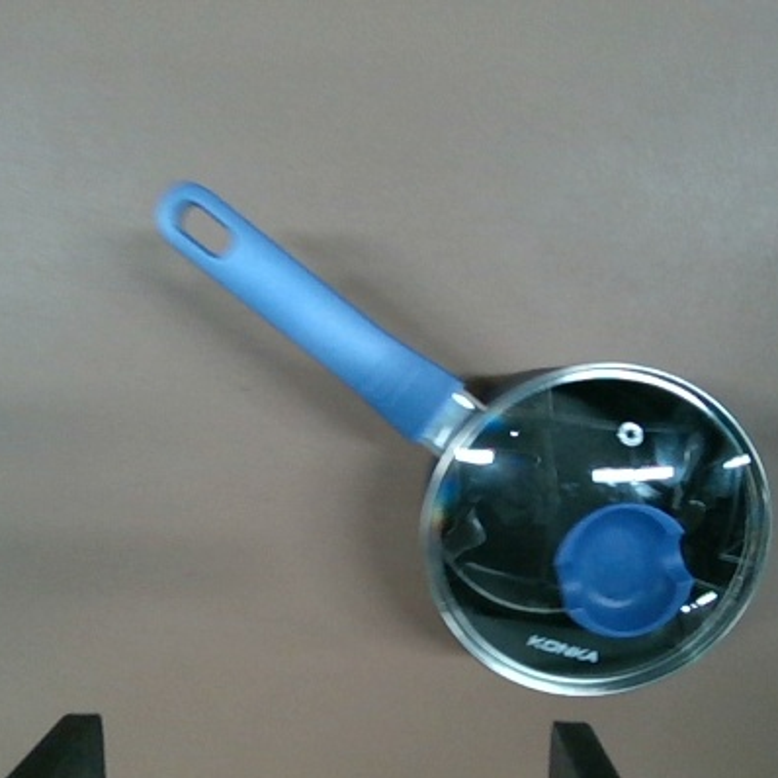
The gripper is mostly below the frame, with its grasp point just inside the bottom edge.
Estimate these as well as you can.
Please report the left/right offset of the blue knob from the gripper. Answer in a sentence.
The lateral shift required before the jaws line up with the blue knob is 4.9 in right.
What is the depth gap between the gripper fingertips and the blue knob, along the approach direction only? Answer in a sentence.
The blue knob lies ahead of the gripper tips, along the gripper axis, by 6.9 in.
